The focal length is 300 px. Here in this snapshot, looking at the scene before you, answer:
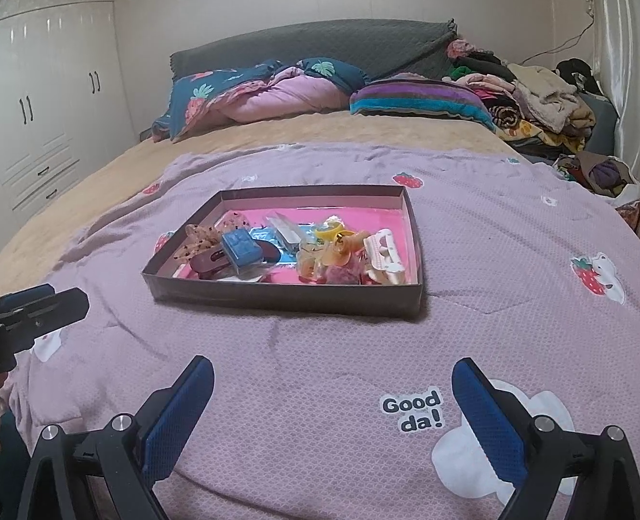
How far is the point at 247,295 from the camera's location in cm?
27.8

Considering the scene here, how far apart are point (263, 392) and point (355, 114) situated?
3.967 ft

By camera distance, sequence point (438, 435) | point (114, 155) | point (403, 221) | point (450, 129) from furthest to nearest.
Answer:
point (114, 155) → point (450, 129) → point (403, 221) → point (438, 435)

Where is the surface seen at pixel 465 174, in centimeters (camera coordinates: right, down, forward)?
(28.7, -17.5, 52.4)

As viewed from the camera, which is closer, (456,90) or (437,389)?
(437,389)

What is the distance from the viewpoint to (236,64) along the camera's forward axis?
5.862 feet

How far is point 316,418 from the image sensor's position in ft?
0.642

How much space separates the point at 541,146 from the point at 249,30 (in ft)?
7.275

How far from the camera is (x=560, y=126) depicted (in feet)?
3.602

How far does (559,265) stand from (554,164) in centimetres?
142.8

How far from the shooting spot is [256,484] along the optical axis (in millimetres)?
156

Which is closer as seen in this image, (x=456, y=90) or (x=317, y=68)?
(x=456, y=90)

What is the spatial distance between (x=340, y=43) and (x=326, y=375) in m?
2.149

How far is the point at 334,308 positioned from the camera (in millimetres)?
271

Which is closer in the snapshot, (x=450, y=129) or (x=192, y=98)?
(x=450, y=129)

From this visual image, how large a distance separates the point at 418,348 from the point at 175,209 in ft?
1.570

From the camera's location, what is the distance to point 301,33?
165.7 cm

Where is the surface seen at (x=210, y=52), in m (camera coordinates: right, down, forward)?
(-0.858, -1.619, 1.770)

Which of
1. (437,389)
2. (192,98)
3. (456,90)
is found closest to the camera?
(437,389)

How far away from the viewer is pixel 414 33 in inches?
60.05

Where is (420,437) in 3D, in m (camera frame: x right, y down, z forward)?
(0.070, 0.125, 0.173)

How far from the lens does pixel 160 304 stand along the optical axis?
1.015 feet

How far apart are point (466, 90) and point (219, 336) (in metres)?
1.372
